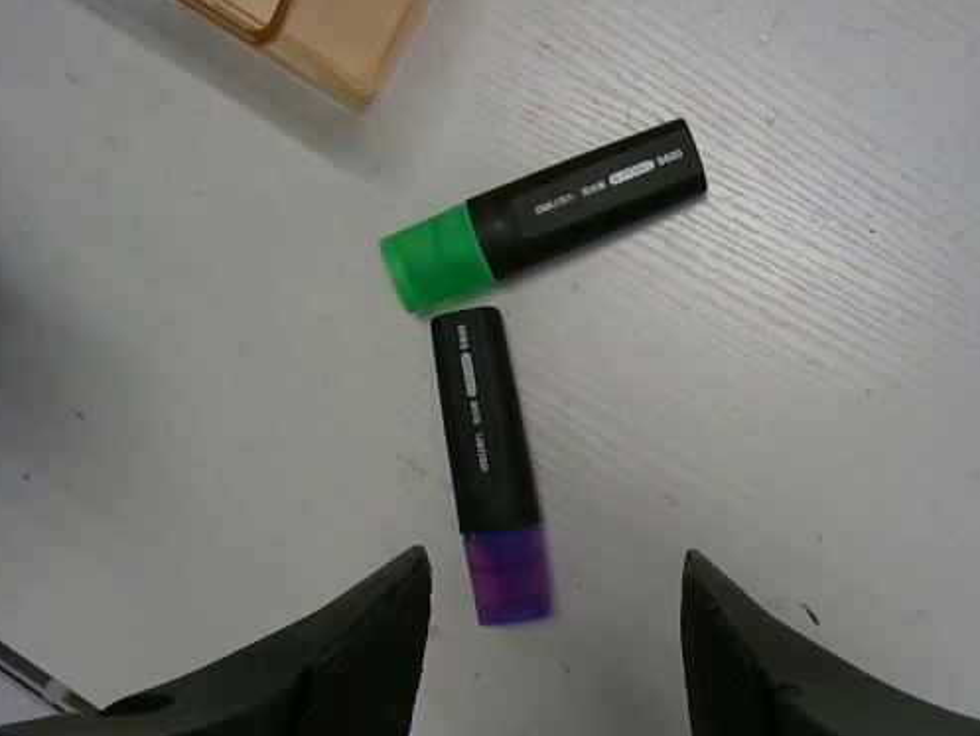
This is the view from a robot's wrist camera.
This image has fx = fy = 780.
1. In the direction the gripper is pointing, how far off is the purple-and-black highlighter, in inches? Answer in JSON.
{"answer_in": 3.2}
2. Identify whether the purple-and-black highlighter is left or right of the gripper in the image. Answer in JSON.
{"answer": "left"}
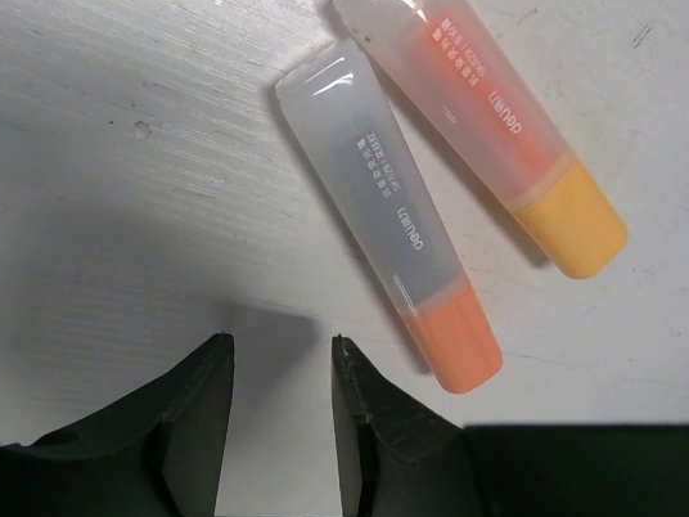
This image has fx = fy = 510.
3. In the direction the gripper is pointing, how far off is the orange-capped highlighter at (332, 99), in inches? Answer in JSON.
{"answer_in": 1.1}
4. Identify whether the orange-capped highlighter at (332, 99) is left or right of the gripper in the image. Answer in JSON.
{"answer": "right"}
